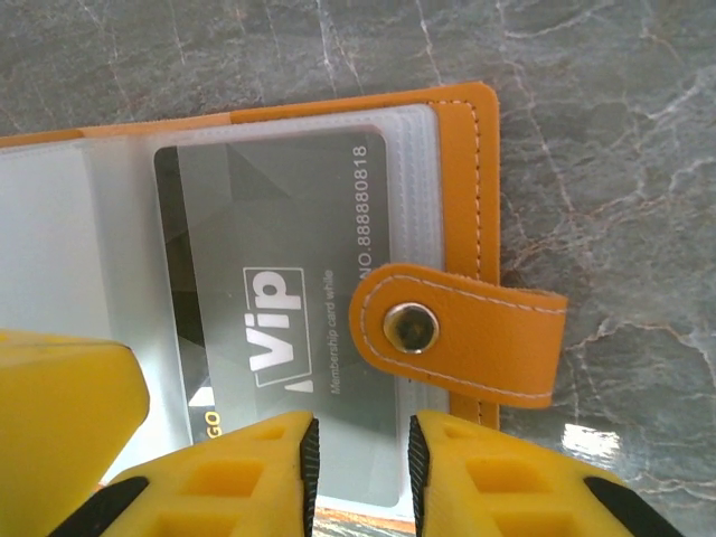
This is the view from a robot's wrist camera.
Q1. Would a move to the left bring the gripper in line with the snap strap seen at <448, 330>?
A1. no

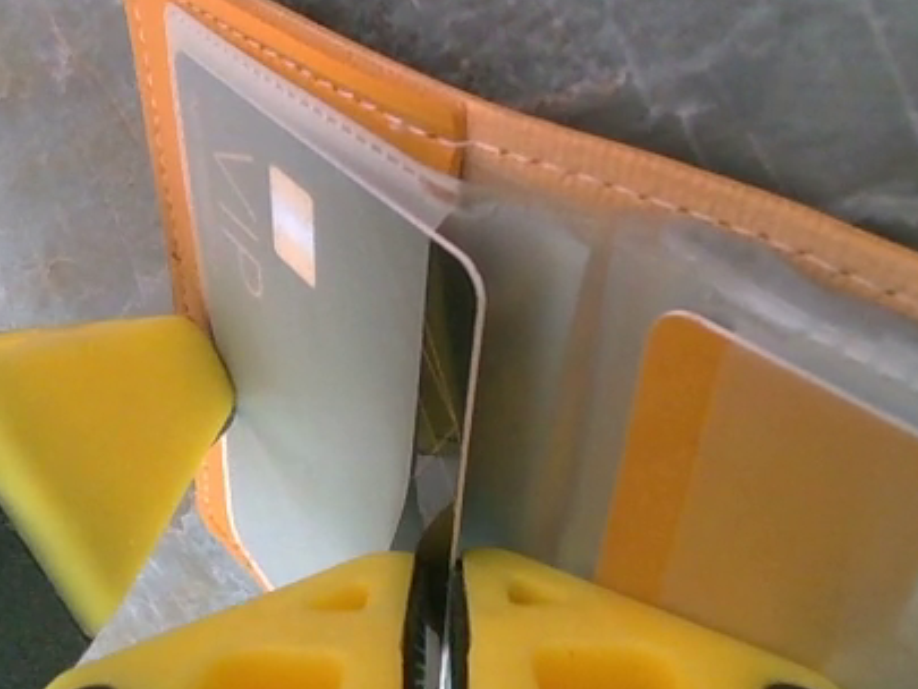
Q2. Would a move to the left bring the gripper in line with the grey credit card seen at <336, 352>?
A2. yes

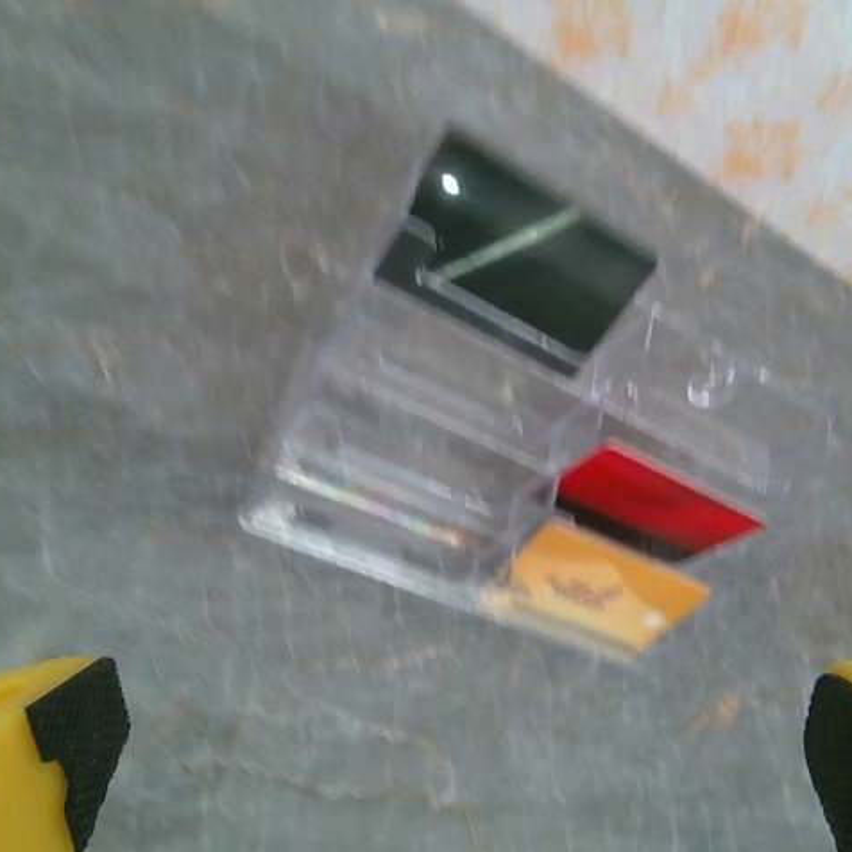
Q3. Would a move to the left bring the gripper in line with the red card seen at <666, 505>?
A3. no

